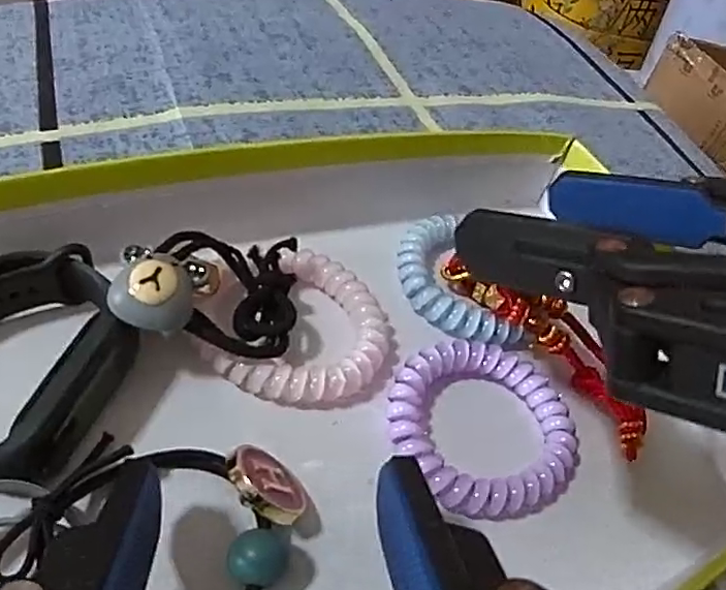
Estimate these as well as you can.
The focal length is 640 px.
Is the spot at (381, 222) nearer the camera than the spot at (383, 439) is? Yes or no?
No
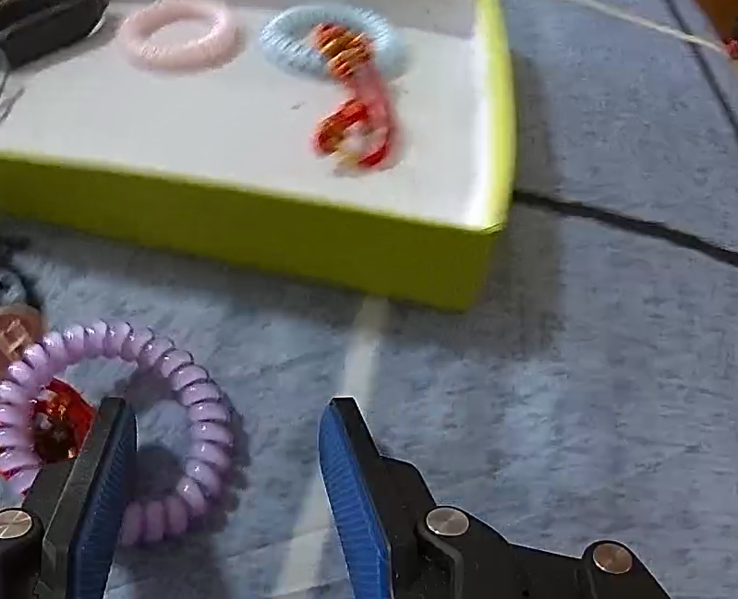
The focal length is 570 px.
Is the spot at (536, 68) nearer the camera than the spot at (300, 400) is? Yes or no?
No
